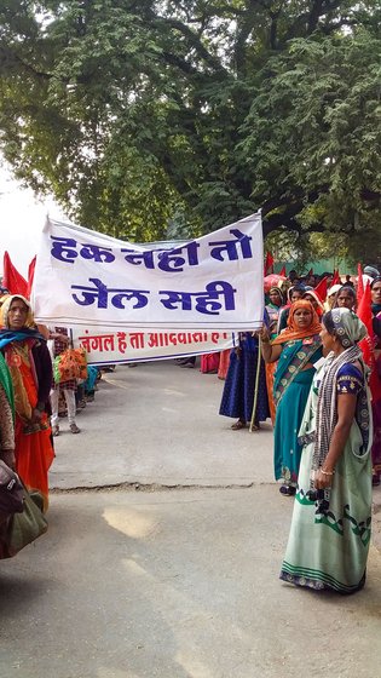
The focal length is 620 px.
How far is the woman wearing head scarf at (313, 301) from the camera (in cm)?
535.9
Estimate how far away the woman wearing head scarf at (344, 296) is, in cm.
577.0
